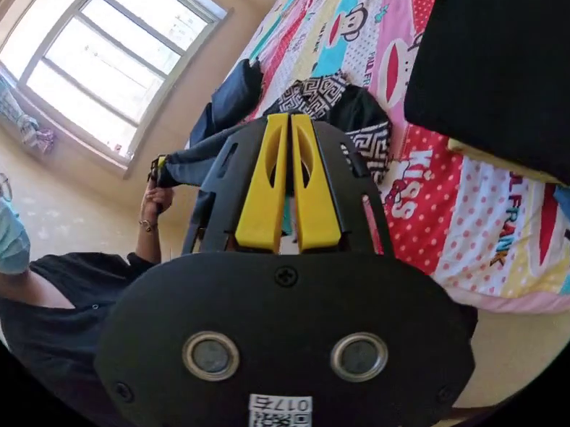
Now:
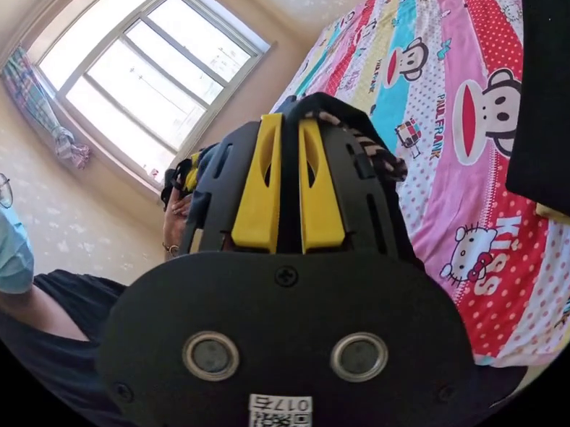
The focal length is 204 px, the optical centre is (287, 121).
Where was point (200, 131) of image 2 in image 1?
[159, 102]
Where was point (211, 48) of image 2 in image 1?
[168, 17]
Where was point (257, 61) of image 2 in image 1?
[213, 28]
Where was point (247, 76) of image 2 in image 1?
[204, 43]
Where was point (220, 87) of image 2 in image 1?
[178, 57]
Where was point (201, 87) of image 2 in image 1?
[159, 59]
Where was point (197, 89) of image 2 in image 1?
[155, 61]
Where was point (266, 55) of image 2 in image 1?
[223, 22]
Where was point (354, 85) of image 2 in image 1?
[300, 46]
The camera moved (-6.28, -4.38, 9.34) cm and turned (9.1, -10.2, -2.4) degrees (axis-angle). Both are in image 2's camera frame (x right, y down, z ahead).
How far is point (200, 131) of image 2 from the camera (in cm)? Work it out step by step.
Same point in image 1: (159, 102)
Lens distortion: too large to triangulate
Depth ≈ 231.7 cm
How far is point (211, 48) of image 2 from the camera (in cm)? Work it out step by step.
Same point in image 1: (168, 17)
Lens distortion: too large to triangulate
Depth ≈ 265.5 cm
